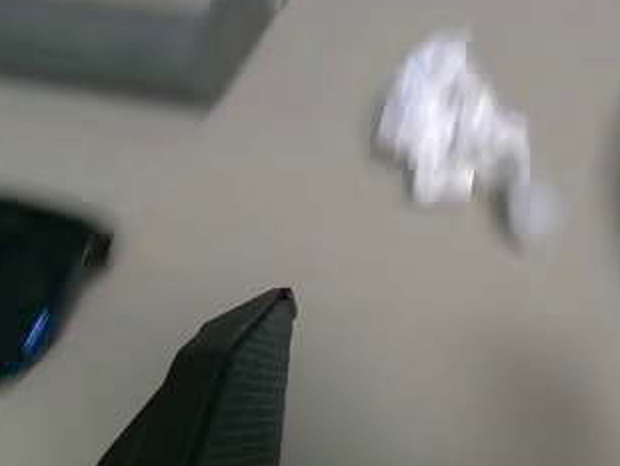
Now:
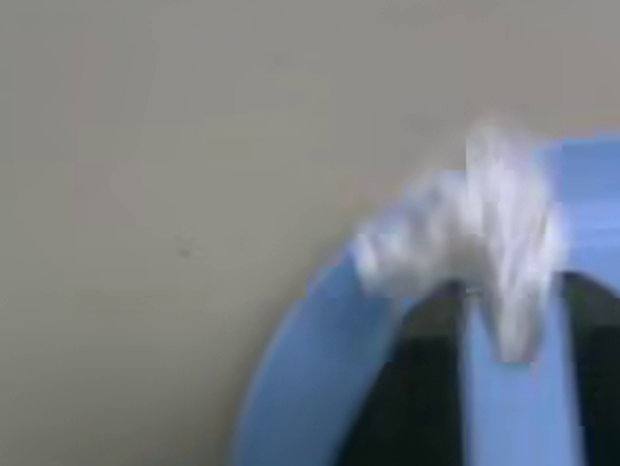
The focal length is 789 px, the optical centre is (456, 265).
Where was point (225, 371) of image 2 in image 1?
out of view
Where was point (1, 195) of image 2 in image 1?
out of view
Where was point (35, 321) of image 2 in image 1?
[483, 56]
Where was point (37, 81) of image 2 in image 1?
out of view
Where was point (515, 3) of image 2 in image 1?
out of view
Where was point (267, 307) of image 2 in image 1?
out of view
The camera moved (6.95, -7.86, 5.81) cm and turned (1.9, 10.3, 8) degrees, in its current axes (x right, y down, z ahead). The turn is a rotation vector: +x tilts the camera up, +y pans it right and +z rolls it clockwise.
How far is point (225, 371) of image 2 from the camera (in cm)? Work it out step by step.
Match in image 1: out of view, so can't triangulate
Depth ≈ 21.4 cm
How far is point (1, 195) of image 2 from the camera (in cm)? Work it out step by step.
Match in image 1: out of view, so can't triangulate
Depth ≈ 25.2 cm
